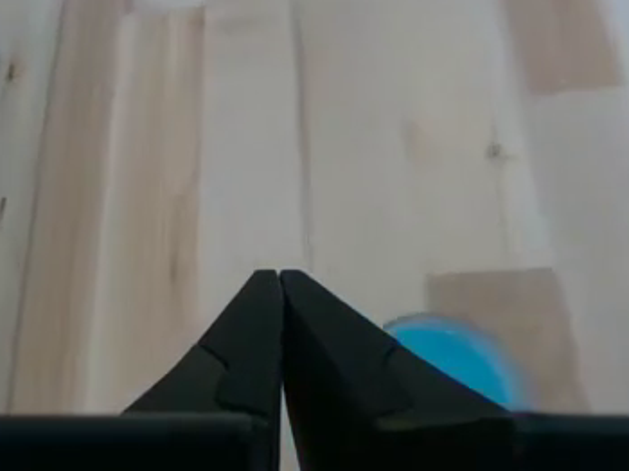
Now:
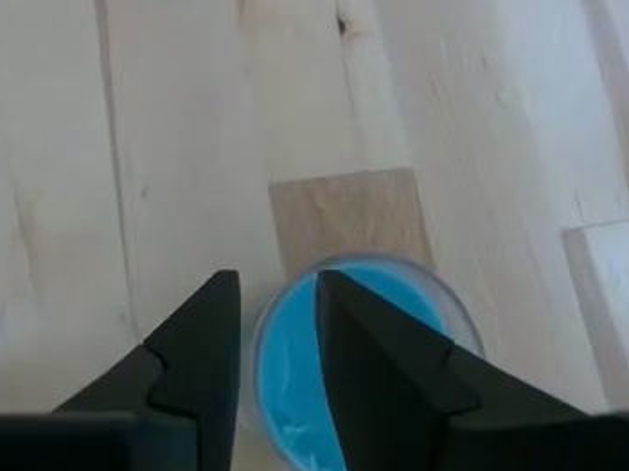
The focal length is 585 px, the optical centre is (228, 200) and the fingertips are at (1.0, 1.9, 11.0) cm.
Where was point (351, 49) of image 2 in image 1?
[503, 172]
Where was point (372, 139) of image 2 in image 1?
[518, 243]
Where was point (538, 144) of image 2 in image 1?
out of view
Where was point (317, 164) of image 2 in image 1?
[467, 262]
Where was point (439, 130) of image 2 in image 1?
[583, 238]
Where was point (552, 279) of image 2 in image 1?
out of view
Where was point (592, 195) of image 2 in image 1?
out of view
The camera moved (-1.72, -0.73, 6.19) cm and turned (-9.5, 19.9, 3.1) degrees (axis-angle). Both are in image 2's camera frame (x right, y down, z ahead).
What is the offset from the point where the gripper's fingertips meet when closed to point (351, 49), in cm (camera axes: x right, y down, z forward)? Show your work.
In image 1: (503, 172)
Lens distortion: small
Without the rotation = (503, 172) rotated by (9.5, -19.9, -3.1) degrees = (281, 71)
Disparity in x = 281 - 351 = -70 px
Pixels from centre = 281 - 228 = 53 px
Depth = (focal length × move right - pixels from centre × move ahead) / disparity = (585 × (-1.72) - 53 × 6.19) / (-70) = (-1006.2 - 328.07) / (-70) = -1334.27 / (-70) = 19.1 cm
Right of the camera = (x - centre x) × depth / focal length = (351 - 228) × 19.1 / 585 = 4.0 cm
Down from the camera = (y - centre y) × depth / focal length = (49 - 200) × 19.1 / 585 = -4.9 cm
From the fingertips = (right, down, depth) - fingertips = (4.0, -4.9, 19.1) - (1.0, 1.9, 11.0) = (3.0, -6.8, 8.1) cm
If I closed now, would that point be between the fingertips? no
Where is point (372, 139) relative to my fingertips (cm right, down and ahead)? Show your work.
In image 1: (518, 243)
Lens distortion: small
Without the rotation = (518, 243) rotated by (9.5, -19.9, -3.1) degrees = (294, 136)
Disparity in x = 294 - 372 = -78 px
Pixels from centre = 294 - 228 = 66 px
Depth = (focal length × move right - pixels from centre × move ahead) / disparity = (585 × (-1.72) - 66 × 6.19) / (-78) = (-1006.2 - 408.54) / (-78) = -1414.74 / (-78) = 18.1 cm
Right of the camera = (x - centre x) × depth / focal length = (372 - 228) × 18.1 / 585 = 4.5 cm
Down from the camera = (y - centre y) × depth / focal length = (139 - 200) × 18.1 / 585 = -1.9 cm
From the fingertips = (right, down, depth) - fingertips = (4.5, -1.9, 18.1) - (1.0, 1.9, 11.0) = (3.5, -3.8, 7.1) cm
If I closed now, would that point be between the fingertips? no
